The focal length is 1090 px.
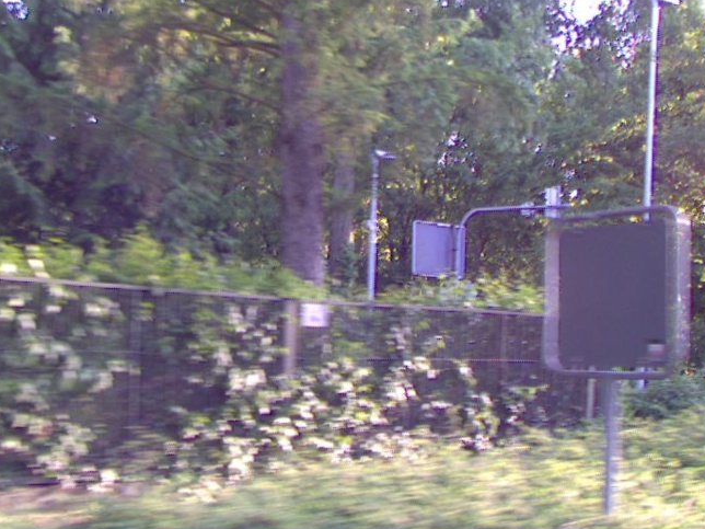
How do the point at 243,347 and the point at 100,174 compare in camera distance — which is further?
the point at 100,174

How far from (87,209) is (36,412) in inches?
471

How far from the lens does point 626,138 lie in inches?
1948

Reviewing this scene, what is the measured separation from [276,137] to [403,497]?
8.36 meters

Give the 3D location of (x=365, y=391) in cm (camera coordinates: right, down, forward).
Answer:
(10, 121, 1079)

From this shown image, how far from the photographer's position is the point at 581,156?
155ft

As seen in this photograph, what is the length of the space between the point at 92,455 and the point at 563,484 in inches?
170

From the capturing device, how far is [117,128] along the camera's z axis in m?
11.8

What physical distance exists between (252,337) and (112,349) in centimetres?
161

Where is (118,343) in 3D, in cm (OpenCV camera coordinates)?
(-192, 61, 872)

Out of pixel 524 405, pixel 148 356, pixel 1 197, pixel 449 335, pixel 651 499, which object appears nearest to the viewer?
pixel 651 499

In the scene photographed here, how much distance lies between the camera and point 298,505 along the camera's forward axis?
5252 millimetres

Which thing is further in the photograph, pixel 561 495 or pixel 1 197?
pixel 1 197

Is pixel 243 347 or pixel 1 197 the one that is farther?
pixel 1 197

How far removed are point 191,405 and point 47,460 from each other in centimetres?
177

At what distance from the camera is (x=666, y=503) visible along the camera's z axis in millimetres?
5229

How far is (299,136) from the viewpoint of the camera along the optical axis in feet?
41.2

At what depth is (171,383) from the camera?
9.12 m

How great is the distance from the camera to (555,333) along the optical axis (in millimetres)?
5184

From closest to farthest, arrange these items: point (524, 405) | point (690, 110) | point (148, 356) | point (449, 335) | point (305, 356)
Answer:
point (148, 356)
point (305, 356)
point (449, 335)
point (524, 405)
point (690, 110)

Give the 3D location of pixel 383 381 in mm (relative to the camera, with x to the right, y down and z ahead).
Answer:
(283, 1123, 10840)

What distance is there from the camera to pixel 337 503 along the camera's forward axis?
17.4ft

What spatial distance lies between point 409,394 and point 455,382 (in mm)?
499
